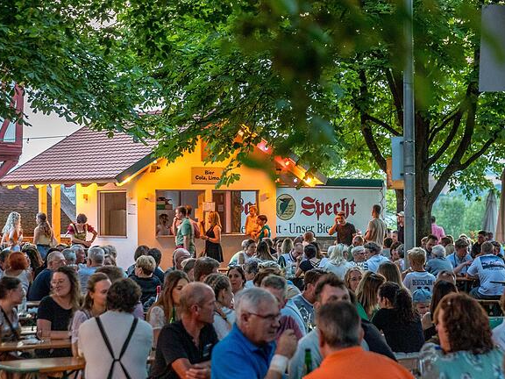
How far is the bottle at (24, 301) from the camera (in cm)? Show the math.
Edges: (24, 289), (21, 315)
Physical size ≈ 31.0 cm
Size in the image = sqrt((24 - 21)^2 + (315 - 289)^2) = 26 px
Focal length ≈ 1030 px
Distance from the camera = focal length * physical size / size in the image = 1030 * 31.0 / 26 = 1228.1 cm
